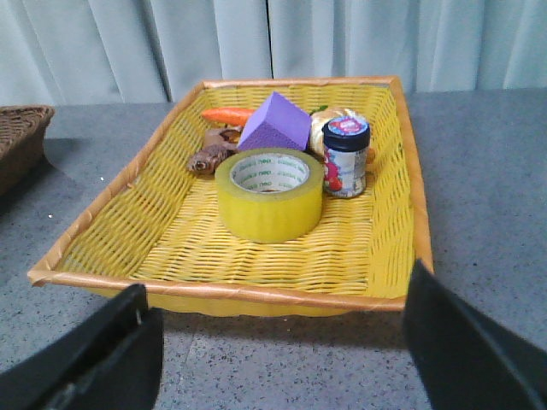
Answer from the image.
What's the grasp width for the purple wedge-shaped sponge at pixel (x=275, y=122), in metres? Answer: Looks like 0.079 m.
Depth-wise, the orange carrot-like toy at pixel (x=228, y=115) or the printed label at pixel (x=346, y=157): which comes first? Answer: It looks like the printed label is nearer.
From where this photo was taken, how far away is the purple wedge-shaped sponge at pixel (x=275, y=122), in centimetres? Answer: The depth is 47.3 cm.
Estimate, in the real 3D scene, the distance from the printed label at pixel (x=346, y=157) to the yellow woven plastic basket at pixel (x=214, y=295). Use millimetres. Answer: Straight line: 214 mm.
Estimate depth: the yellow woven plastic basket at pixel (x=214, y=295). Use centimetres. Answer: The depth is 28.9 cm.
